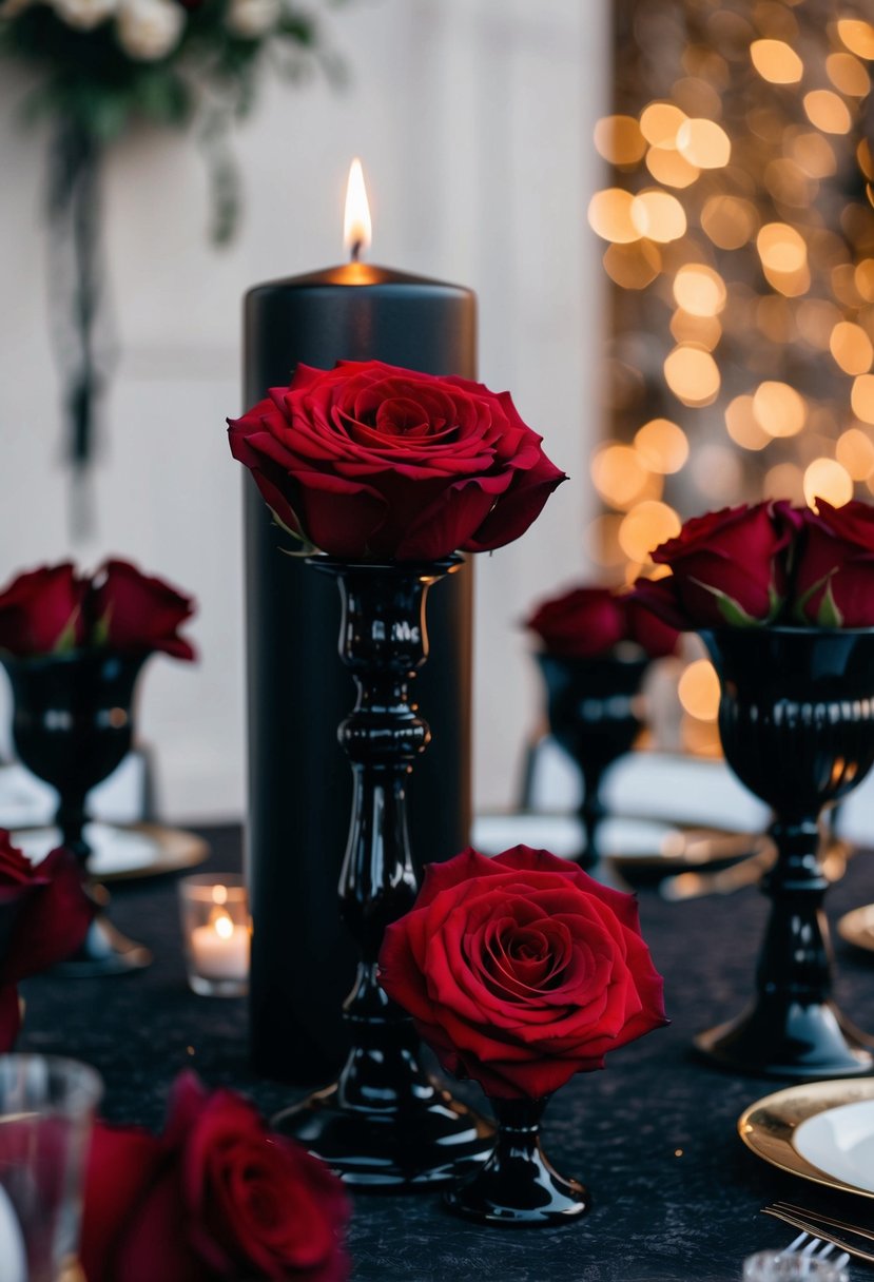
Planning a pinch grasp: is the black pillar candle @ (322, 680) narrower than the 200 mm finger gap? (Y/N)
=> Y
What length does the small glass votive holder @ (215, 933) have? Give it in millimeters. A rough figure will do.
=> 51 mm
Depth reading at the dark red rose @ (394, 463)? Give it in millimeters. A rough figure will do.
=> 774 mm
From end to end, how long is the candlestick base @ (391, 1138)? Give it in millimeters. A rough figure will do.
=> 71 mm
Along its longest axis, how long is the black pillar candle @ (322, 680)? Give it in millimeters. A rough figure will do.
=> 294 mm
